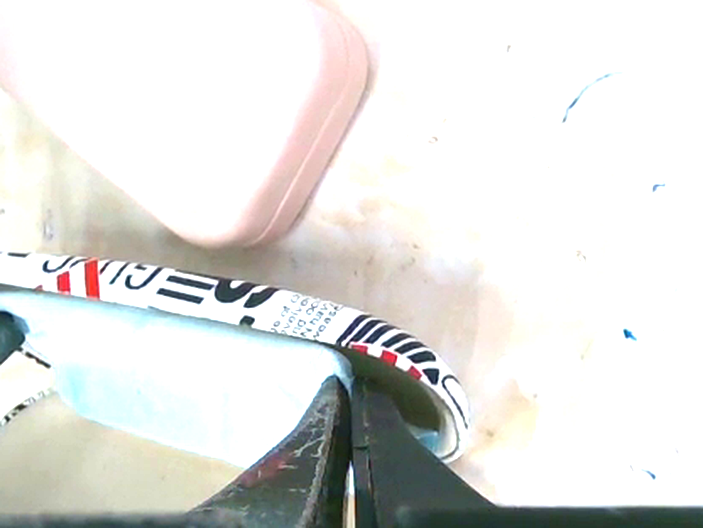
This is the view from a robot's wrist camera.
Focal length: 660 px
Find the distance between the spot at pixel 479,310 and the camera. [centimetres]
approximately 17.2 cm
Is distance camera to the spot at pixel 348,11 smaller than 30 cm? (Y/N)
Y
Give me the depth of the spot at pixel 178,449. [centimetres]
approximately 20.4 cm
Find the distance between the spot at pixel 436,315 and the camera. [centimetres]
approximately 17.8 cm
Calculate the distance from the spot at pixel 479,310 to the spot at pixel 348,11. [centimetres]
approximately 8.8 cm
